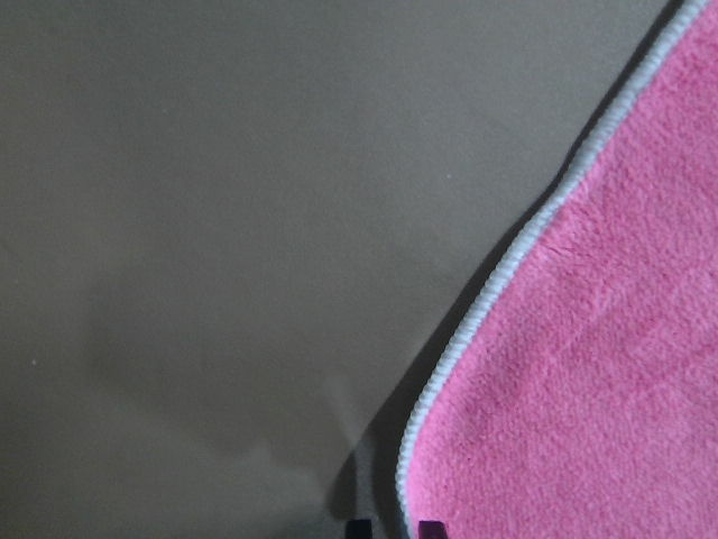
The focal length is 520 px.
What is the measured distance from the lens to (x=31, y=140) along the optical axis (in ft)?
0.516

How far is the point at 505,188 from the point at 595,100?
4.0 centimetres

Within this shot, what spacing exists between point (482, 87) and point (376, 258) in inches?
2.49

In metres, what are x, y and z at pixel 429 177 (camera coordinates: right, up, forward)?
(0.022, 0.030, 0.164)

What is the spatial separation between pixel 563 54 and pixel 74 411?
0.190m

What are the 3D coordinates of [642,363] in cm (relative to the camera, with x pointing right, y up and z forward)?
(9.1, -2.9, 16.8)

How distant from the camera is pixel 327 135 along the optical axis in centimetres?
16.2

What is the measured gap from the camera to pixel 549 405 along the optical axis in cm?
16.9

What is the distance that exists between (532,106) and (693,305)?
83 mm

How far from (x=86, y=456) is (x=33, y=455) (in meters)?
0.017

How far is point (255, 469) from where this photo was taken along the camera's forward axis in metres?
0.167

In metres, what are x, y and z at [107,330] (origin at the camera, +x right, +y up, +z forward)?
(-0.078, -0.018, 0.162)

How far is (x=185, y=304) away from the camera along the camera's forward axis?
0.534 ft

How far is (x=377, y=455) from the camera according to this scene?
6.64 inches

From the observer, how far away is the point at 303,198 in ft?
0.534

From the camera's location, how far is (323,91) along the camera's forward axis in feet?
0.529

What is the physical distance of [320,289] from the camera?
165 mm

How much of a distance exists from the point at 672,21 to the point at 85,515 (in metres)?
0.242
